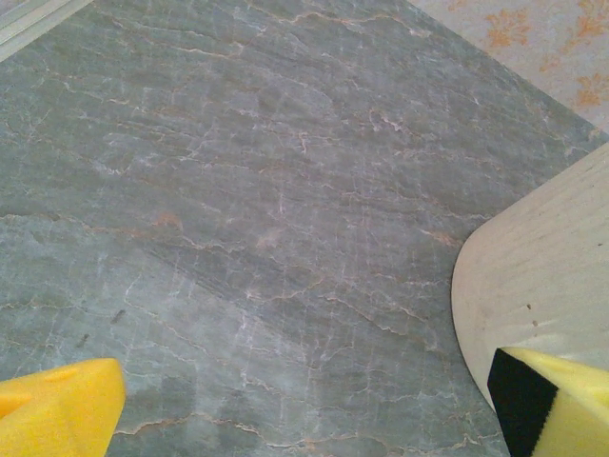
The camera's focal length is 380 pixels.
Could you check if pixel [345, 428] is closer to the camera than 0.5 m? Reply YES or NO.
YES
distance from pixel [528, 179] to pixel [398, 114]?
about 0.169 m
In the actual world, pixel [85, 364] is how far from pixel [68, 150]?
about 0.235 m
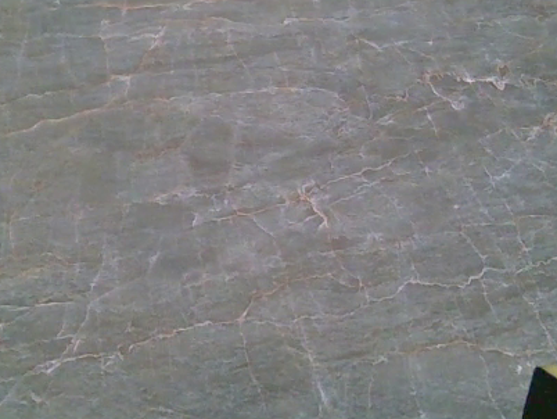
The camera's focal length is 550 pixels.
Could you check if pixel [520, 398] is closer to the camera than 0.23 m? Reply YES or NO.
YES
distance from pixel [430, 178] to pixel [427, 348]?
about 0.071 m
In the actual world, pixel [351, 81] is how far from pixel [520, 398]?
about 0.150 m
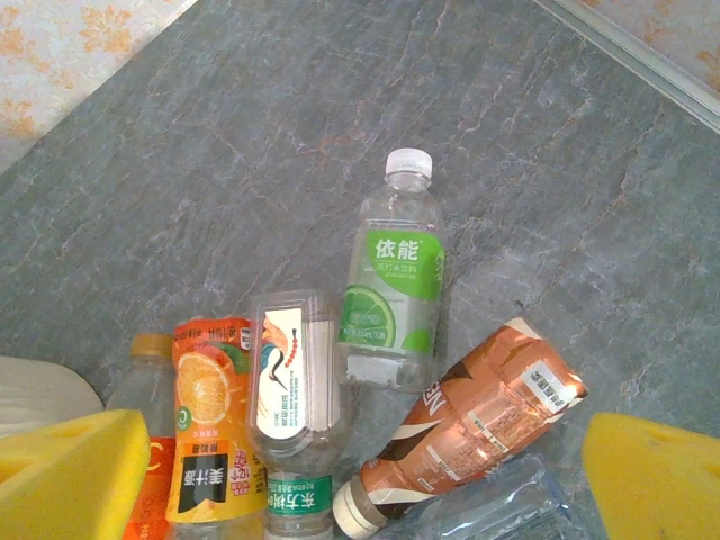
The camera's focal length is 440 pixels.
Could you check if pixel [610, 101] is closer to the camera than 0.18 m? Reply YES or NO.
NO
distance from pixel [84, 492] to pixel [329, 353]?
about 0.202 m
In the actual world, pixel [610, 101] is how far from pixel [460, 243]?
about 0.148 m
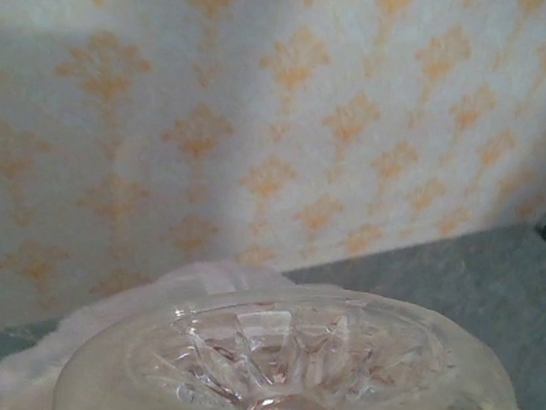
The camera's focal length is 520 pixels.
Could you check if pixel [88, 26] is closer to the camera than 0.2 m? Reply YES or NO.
NO
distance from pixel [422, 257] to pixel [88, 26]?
about 0.500 m
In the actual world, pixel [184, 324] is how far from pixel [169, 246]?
about 0.408 m
